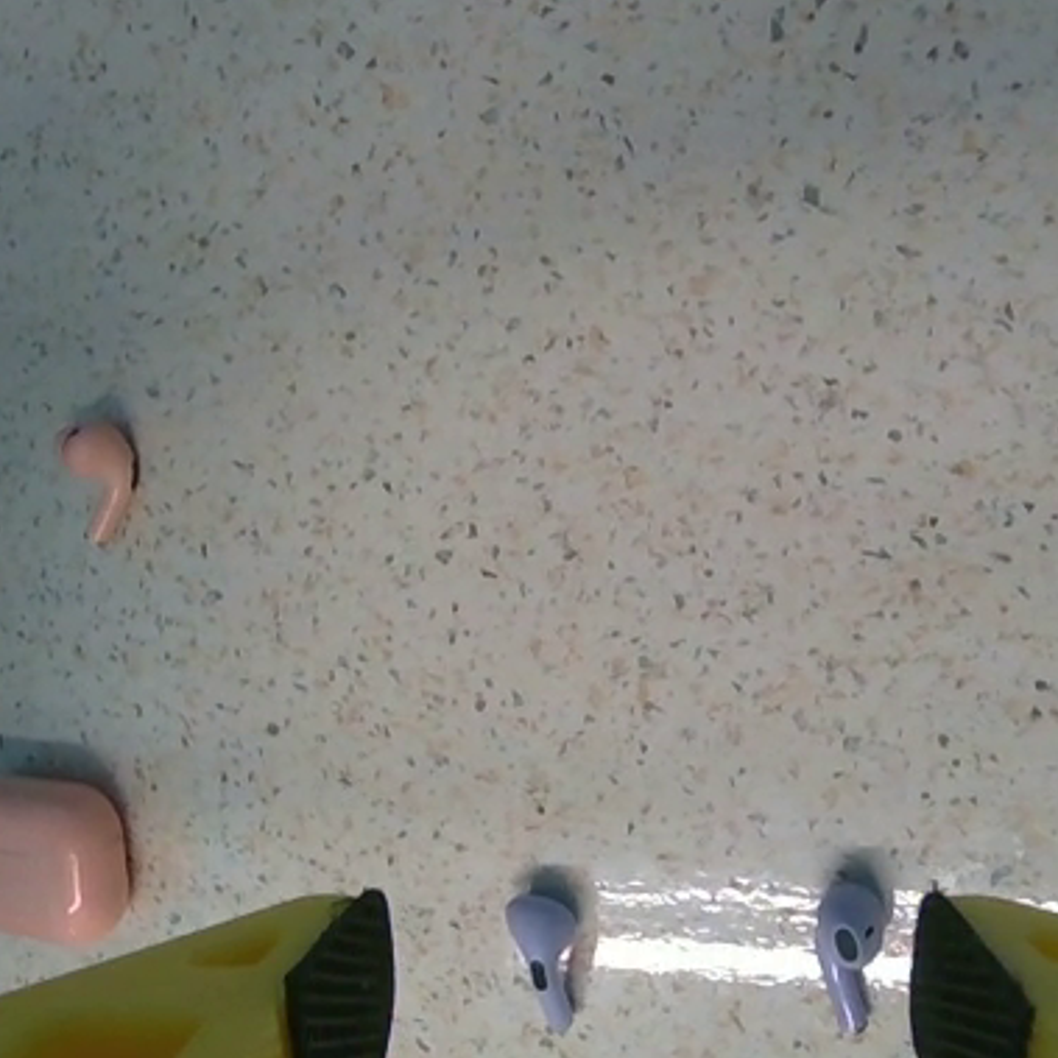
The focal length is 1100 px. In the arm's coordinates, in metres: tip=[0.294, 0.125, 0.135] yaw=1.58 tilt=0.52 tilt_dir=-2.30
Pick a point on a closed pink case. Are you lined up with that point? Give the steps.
Closed pink case: pixel (32, 852)
Spot straight below the gripper: (904, 652)
Gap right in the picture ≈ -0.223 m
Gap up in the picture ≈ -0.068 m
Picture right, in the arm's axes = (cos(yaw), sin(yaw)) = (cos(1.58), sin(1.58)) = (-0.009, 1.000)
Picture up, in the arm's axes = (-sin(yaw), cos(yaw)) = (-1.000, -0.009)
Move = gap right × picture right + gap up × picture up = -0.223 × (-0.009, 1.000) + (-0.068) × (-1.000, -0.009) = (0.070, -0.222) m
Target = tip + move = (0.294, 0.125) + (0.070, -0.222) = (0.364, -0.097) m
Length of the move = √(0.070² + (-0.222)²) = 0.233 m
Lined up (within 0.02 m)? 0.233 ≥ 0.02, so no
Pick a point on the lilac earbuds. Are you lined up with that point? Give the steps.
Lilac earbuds: pixel (540, 947)
Spot straight below the gripper: (904, 652)
Gap right in the picture ≈ -0.075 m
Gap up in the picture ≈ -0.069 m
Picture right, in the arm's axes = (cos(yaw), sin(yaw)) = (cos(1.58), sin(1.58)) = (-0.009, 1.000)
Picture up, in the arm's axes = (-sin(yaw), cos(yaw)) = (-1.000, -0.009)
Move = gap right × picture right + gap up × picture up = -0.075 × (-0.009, 1.000) + (-0.069) × (-1.000, -0.009) = (0.070, -0.074) m
Target = tip + move = (0.294, 0.125) + (0.070, -0.074) = (0.364, 0.051) m
Length of the move = √(0.070² + (-0.074)²) = 0.102 m
Lined up (within 0.02 m)? 0.102 ≥ 0.02, so no
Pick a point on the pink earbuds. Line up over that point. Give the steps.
Pink earbuds: pixel (101, 475)
Spot straight below the gripper: (904, 652)
Gap right in the picture ≈ -0.199 m
Gap up in the picture ≈ 0.032 m
Picture right, in the arm's axes = (cos(yaw), sin(yaw)) = (cos(1.58), sin(1.58)) = (-0.009, 1.000)
Picture up, in the arm's axes = (-sin(yaw), cos(yaw)) = (-1.000, -0.009)
Move = gap right × picture right + gap up × picture up = -0.199 × (-0.009, 1.000) + 0.032 × (-1.000, -0.009) = (-0.030, -0.199) m
Target = tip + move = (0.294, 0.125) + (-0.030, -0.199) = (0.264, -0.074) m
Length of the move = √((-0.030)² + (-0.199)²) = 0.201 m
Lined up before the move (within 0.02 m)? 0.201 ≥ 0.02, so no
